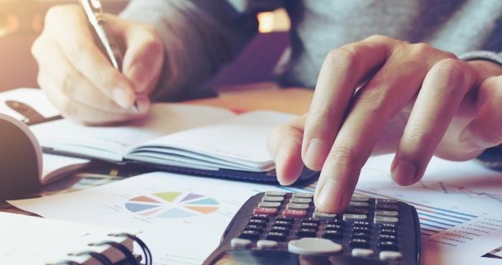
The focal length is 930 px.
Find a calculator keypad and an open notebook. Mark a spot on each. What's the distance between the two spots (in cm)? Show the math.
Calculator keypad: pixel (323, 227), depth ≈ 39.9 cm
Open notebook: pixel (176, 140), depth ≈ 54.9 cm
Difference in the image plane ≈ 8.3 cm
Depth difference = 54.9 - 39.9 = 15.0 cm
Straight-line distance = √(difference in the image plane² + depth difference²) = √(8.3² + 15.0²) = 17.1 cm
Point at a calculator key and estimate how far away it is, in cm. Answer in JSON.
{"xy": [313, 246], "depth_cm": 37.6}
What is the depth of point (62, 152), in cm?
56.0
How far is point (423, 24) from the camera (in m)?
0.756
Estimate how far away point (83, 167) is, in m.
0.543
